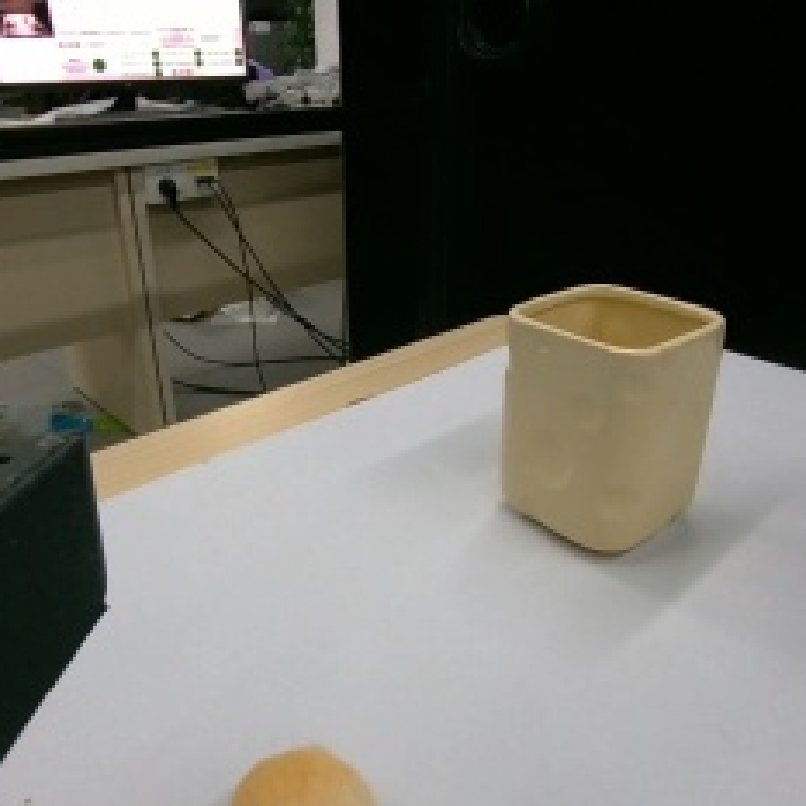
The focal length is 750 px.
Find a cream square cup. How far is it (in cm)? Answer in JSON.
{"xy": [575, 403], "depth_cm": 34.0}
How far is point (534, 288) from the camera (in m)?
1.472
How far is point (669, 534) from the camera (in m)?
0.383
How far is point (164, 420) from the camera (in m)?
1.765
